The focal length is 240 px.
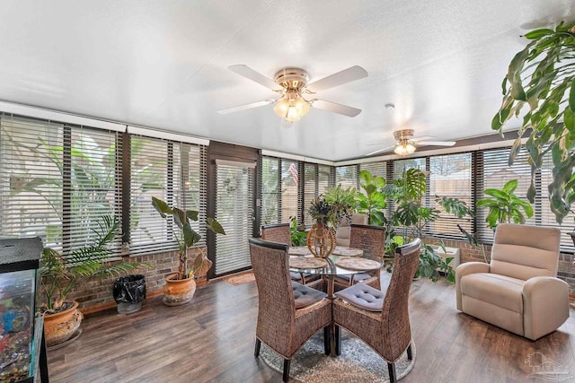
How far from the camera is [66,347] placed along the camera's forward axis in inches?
93.4

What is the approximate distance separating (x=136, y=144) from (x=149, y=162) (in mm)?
300

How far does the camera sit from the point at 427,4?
125cm

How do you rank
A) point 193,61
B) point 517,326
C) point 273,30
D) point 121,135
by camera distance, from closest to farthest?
point 273,30, point 193,61, point 517,326, point 121,135

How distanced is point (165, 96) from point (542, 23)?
2887mm

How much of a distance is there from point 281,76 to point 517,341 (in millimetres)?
3368

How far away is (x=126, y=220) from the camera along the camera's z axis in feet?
11.1

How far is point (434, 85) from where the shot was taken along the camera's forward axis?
7.04 ft

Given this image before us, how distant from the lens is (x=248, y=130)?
365cm

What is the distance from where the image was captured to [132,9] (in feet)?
4.21

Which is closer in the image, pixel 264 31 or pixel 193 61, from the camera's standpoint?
pixel 264 31

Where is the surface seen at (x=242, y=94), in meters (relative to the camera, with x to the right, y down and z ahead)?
(-0.44, -0.94, 2.34)

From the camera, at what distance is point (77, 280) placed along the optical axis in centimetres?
286

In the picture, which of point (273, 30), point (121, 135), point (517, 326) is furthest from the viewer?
point (121, 135)

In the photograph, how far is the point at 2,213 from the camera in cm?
256

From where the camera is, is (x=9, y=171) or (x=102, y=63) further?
(x=9, y=171)

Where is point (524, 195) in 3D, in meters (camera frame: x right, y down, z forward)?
(3.70, 0.06, 3.78)

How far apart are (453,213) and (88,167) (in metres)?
5.69

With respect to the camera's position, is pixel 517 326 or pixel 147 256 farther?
pixel 147 256

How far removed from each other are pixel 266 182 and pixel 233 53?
3530mm

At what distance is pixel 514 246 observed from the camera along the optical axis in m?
2.98

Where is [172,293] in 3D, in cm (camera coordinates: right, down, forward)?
(-153, 137, 323)

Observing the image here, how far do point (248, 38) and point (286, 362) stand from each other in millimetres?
2342
